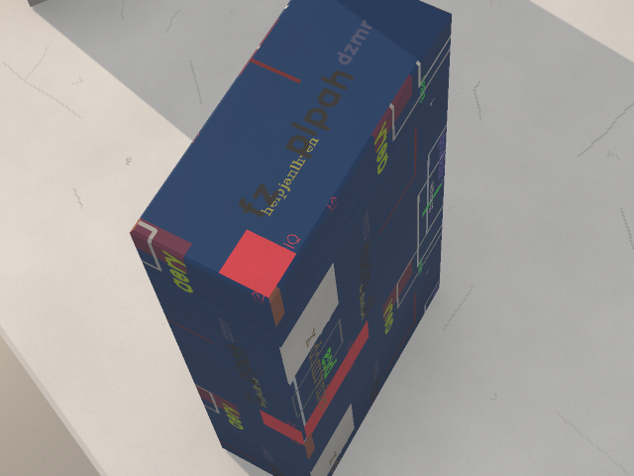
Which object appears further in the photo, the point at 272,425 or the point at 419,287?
the point at 419,287

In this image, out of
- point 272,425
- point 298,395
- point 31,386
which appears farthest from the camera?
point 31,386

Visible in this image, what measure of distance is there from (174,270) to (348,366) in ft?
0.324

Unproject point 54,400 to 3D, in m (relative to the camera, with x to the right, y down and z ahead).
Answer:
(-0.093, 0.057, 0.459)

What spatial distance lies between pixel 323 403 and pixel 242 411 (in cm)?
2.5

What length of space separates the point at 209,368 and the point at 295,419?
0.028m

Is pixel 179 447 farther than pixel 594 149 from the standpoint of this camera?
No

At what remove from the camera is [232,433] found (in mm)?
420

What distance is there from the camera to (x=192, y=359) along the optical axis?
1.202 ft

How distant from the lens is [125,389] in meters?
0.459

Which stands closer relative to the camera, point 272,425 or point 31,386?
point 272,425

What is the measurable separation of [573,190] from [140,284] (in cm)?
16.4

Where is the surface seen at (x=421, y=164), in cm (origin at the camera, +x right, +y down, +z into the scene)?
(2.9, -2.1, 36.1)

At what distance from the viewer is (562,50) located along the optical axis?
0.511 metres

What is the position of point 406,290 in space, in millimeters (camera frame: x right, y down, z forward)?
(29, 17, 417)

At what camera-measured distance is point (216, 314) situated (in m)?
0.318

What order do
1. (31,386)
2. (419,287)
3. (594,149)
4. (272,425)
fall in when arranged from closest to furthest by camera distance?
(272,425), (419,287), (594,149), (31,386)

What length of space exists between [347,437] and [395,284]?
66mm

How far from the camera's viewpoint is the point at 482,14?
0.521m

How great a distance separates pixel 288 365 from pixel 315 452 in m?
0.081

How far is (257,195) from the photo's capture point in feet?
0.987

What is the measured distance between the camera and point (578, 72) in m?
0.506

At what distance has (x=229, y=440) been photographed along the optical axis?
0.431m
